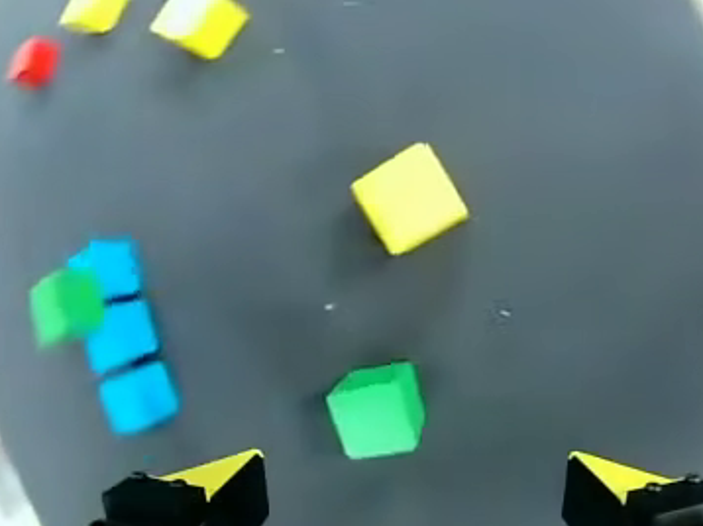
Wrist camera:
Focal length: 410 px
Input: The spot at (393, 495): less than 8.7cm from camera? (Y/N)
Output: N.
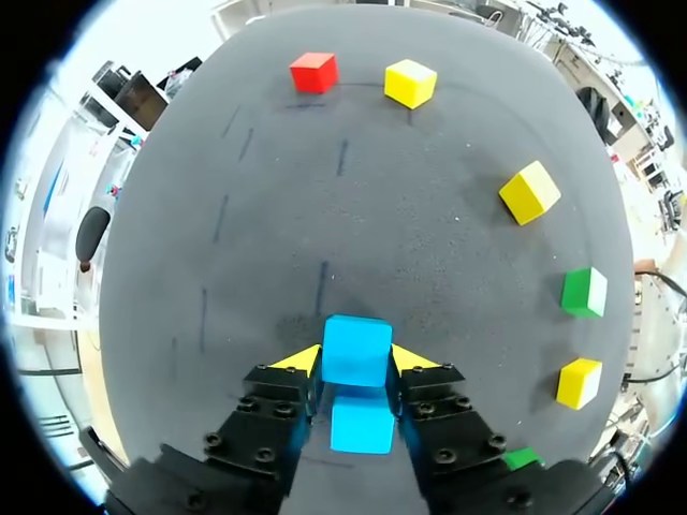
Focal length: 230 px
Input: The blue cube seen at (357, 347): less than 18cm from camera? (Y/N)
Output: Y.
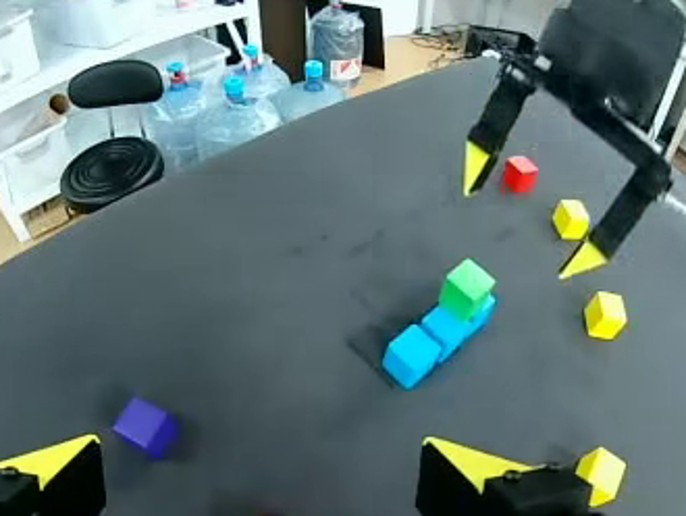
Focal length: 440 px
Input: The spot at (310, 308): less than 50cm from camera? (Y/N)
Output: Y.
